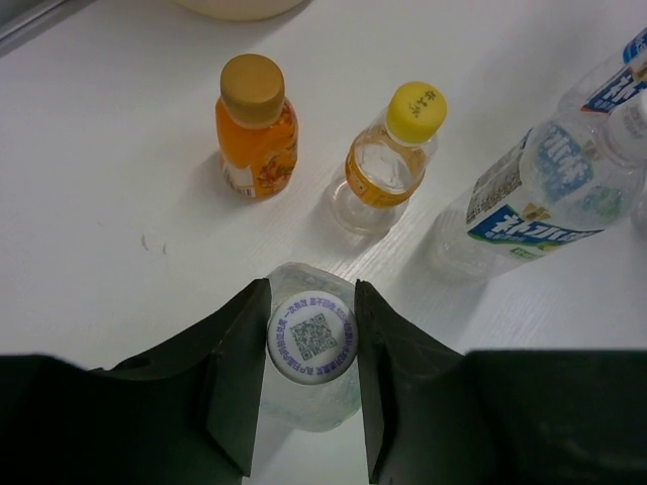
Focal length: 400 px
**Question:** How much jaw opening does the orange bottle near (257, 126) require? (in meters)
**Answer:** 0.056 meters

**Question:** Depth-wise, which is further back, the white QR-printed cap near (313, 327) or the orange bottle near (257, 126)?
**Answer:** the orange bottle

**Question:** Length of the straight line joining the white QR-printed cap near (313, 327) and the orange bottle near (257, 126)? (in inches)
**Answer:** 6.9 inches

